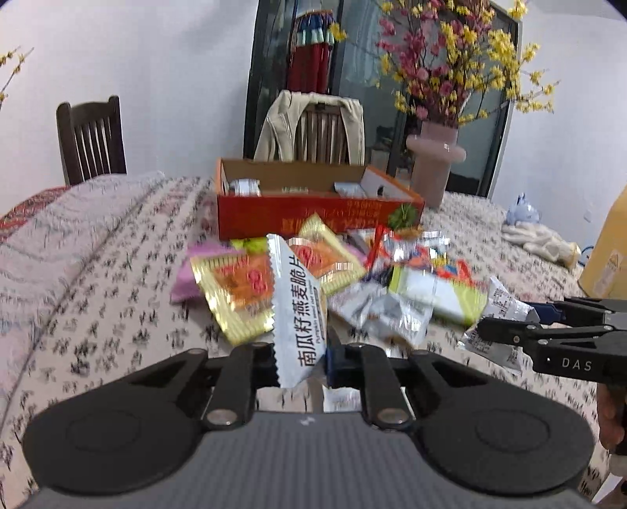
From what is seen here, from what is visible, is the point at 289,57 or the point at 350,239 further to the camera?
the point at 289,57

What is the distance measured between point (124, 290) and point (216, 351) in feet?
0.44

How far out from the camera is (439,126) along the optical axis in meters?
0.54

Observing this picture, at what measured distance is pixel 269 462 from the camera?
0.04m

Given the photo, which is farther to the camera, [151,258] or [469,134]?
[469,134]

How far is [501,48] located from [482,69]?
0.23 m

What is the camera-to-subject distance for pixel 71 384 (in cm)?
16.1

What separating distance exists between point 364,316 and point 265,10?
2.00 meters

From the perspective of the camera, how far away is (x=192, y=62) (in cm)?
134.2

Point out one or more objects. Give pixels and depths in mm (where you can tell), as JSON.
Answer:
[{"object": "white oat-crisp packet", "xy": [296, 313]}, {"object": "open orange cardboard box", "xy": [312, 208], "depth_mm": 388}, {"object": "yellow carton", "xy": [609, 259]}]

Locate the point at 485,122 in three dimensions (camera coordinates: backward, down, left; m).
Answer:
(-2.059, -1.233, -1.583)

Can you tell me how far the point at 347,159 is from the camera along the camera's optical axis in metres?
1.37

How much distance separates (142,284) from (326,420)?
0.29m

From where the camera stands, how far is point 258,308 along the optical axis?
0.25 m

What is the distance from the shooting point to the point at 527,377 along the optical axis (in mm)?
220

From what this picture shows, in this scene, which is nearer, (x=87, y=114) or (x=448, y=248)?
(x=448, y=248)

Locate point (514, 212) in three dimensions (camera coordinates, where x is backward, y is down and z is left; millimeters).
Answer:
(-589, -119, -509)

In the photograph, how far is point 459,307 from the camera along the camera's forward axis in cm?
28.0
